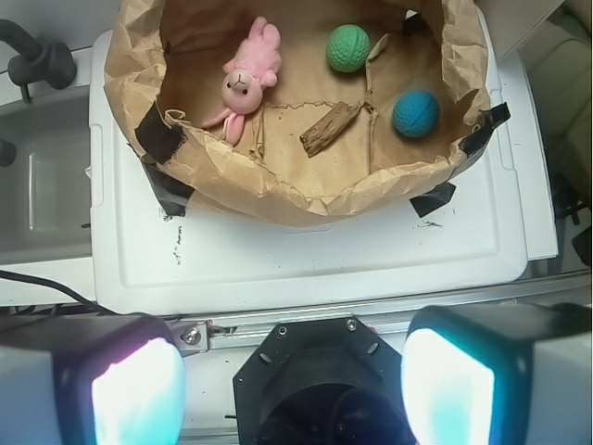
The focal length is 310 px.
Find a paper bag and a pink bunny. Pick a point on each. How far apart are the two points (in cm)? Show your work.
Paper bag: pixel (171, 45), depth ≈ 27.8 cm
Pink bunny: pixel (252, 69), depth ≈ 25.9 cm
Difference in the image plane ≈ 8.6 cm
Depth difference = 27.8 - 25.9 = 1.9 cm
Distance = √(difference in the image plane² + depth difference²) = √(8.6² + 1.9²) = 8.8 cm
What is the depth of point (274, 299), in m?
0.277
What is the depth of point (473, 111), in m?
0.178
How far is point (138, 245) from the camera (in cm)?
28.5
